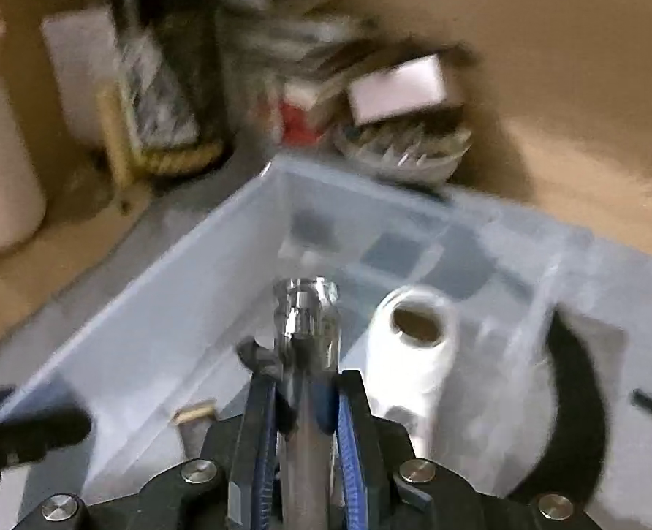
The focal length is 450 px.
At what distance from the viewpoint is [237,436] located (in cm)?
9.1

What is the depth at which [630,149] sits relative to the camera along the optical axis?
0.990 ft

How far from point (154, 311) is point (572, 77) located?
0.340 meters

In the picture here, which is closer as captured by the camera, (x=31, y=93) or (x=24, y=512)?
(x=24, y=512)

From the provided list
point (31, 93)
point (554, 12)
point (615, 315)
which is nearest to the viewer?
point (615, 315)

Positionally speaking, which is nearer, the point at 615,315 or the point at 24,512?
the point at 24,512

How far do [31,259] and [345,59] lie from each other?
0.305 metres

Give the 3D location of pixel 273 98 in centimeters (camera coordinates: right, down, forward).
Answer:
(-3.9, -12.9, 33.2)

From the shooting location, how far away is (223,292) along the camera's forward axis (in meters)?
0.241

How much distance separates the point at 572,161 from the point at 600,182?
3.1 cm

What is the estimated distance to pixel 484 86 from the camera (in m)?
0.347

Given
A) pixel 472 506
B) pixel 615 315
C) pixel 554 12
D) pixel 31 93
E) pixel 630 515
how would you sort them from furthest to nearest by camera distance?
1. pixel 31 93
2. pixel 554 12
3. pixel 615 315
4. pixel 630 515
5. pixel 472 506

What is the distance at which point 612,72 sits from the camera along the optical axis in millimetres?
277

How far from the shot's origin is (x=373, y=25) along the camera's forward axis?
365 mm

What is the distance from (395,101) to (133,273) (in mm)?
226

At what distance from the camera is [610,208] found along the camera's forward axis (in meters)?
0.338

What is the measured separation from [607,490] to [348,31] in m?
0.333

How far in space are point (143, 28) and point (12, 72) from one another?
7.39 inches

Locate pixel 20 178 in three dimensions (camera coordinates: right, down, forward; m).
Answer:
(-0.259, -0.077, 0.318)

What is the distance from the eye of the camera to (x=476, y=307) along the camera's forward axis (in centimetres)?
23.8

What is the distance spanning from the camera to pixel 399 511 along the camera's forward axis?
7.3 cm

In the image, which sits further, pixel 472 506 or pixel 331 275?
pixel 331 275

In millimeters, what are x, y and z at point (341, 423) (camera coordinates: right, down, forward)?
(4, 37, 102)
